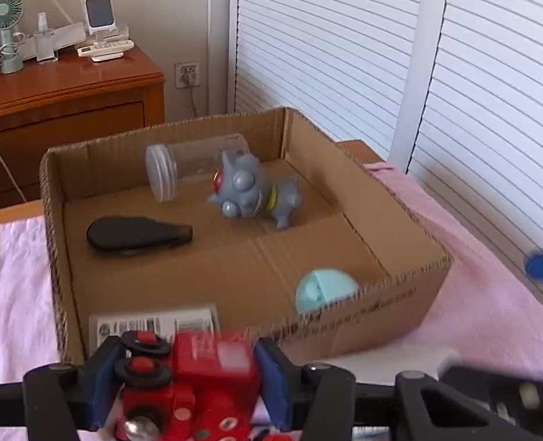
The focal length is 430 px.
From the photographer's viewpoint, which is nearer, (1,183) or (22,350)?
(22,350)

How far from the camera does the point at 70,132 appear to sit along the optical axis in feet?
2.739

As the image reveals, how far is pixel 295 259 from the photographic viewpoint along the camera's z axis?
348 mm

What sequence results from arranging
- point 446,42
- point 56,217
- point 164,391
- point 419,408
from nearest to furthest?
point 419,408, point 164,391, point 56,217, point 446,42

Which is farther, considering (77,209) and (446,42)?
(446,42)

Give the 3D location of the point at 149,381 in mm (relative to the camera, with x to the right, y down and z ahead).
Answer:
(-35, 48, 118)

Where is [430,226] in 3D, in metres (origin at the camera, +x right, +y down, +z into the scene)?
(0.164, 0.004, 0.423)

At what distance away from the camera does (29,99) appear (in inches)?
29.40

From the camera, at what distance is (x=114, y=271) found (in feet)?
1.045

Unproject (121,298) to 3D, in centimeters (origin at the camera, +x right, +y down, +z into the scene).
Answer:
(-10.8, 5.7, 29.8)

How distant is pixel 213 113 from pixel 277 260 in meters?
1.192

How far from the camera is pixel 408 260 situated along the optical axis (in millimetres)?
319

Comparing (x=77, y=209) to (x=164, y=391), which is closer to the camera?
(x=164, y=391)

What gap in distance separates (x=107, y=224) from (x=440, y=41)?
55.5cm

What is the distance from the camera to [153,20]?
116.2 cm

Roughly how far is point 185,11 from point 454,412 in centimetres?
133.8

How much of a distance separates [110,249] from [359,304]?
19.7cm

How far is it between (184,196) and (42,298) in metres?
0.163

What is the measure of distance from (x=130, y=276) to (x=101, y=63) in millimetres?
767

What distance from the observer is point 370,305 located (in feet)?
0.833

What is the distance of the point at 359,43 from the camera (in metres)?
0.807

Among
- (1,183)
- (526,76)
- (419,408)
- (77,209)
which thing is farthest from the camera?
(1,183)

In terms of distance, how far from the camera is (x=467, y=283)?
371 millimetres
